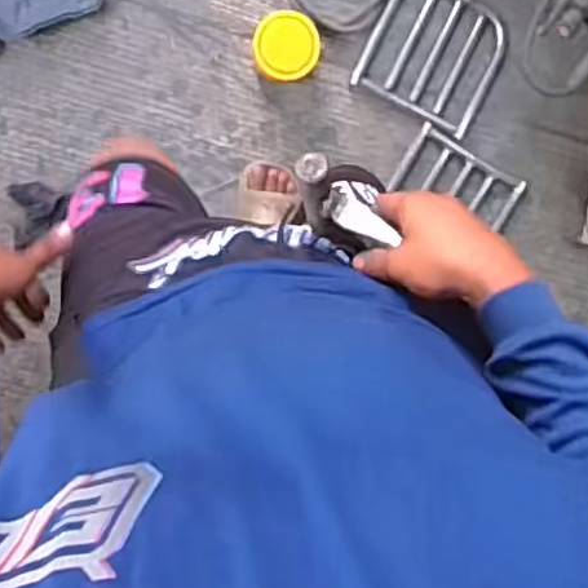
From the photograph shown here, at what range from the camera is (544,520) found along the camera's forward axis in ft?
0.928

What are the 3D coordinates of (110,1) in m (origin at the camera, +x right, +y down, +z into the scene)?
(-0.337, -0.536, 1.459)

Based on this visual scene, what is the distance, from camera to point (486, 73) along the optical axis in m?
1.559

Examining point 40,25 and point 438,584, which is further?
point 40,25

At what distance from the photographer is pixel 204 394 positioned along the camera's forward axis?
0.367 m

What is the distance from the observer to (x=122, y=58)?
149.1cm

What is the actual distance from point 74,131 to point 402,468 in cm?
135.4

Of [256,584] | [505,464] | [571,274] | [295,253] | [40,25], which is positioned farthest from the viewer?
[571,274]

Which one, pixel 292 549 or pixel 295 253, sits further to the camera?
pixel 295 253

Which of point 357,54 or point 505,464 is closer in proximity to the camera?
point 505,464

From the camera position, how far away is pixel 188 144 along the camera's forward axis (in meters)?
1.499

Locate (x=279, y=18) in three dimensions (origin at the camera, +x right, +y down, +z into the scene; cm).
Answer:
(-2.5, -48.5, 141.5)

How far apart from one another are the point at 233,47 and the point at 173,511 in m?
1.339

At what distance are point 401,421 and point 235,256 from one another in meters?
0.365

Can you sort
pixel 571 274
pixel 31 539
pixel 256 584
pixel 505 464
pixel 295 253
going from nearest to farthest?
pixel 256 584 < pixel 31 539 < pixel 505 464 < pixel 295 253 < pixel 571 274

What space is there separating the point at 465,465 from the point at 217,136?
127.8 centimetres

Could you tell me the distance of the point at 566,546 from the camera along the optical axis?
27.5 centimetres

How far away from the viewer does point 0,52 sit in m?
1.422

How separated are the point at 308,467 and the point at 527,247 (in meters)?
1.424

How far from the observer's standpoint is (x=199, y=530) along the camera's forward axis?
0.266 metres

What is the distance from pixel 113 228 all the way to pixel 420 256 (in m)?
0.301

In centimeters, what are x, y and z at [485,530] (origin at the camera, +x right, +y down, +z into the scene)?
(6.3, 7.8, 27.2)

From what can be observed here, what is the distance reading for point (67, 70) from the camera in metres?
1.473
